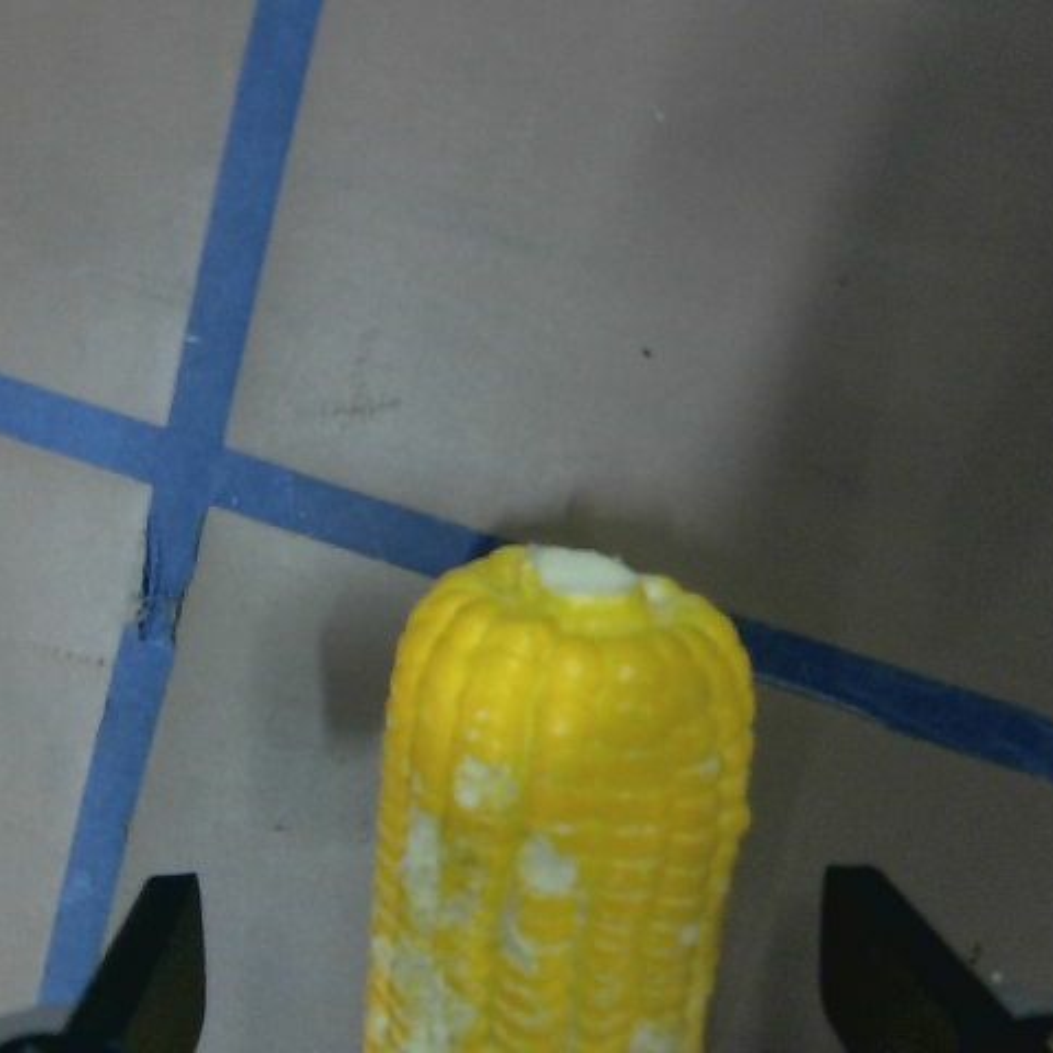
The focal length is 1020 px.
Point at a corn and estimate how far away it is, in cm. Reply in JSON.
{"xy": [567, 725], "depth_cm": 11.9}
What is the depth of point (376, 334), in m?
0.157
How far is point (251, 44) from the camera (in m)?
0.151
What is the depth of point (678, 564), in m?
0.158
